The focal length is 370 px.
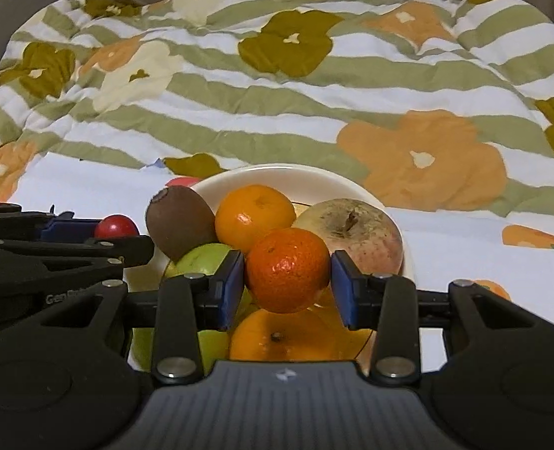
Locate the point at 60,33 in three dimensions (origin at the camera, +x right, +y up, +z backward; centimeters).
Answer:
(-77.6, 64.1, -101.8)

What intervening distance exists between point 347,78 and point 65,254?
665 millimetres

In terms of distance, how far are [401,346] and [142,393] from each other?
0.158 feet

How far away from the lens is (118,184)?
371 millimetres

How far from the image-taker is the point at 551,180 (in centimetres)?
48.0

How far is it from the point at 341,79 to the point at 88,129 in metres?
0.594

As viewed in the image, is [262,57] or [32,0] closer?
[262,57]

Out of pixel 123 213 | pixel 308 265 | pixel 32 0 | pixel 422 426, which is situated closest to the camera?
pixel 422 426

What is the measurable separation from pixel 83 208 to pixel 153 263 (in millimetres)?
142

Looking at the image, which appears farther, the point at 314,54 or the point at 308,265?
the point at 314,54

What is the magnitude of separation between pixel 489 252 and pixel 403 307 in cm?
22.4

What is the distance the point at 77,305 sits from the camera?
0.083 metres

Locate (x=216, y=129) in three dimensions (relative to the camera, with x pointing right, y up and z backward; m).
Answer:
(-0.121, 0.187, -0.713)

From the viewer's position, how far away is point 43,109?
852mm

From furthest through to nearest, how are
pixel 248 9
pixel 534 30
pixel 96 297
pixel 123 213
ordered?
pixel 248 9
pixel 534 30
pixel 123 213
pixel 96 297

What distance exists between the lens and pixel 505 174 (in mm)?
503

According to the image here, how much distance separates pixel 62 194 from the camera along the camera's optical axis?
14.69 inches

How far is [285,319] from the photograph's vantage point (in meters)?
0.198

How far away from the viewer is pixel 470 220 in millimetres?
302

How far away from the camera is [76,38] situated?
3.341ft

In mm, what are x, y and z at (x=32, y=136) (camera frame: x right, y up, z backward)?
(-649, 209, -809)

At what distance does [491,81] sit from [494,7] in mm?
332

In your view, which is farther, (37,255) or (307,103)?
(307,103)
